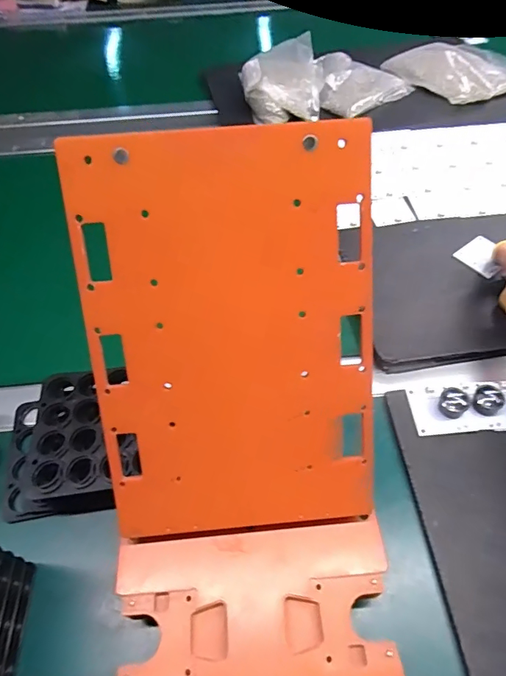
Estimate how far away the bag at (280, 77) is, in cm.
66.6
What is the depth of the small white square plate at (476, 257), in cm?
46.2
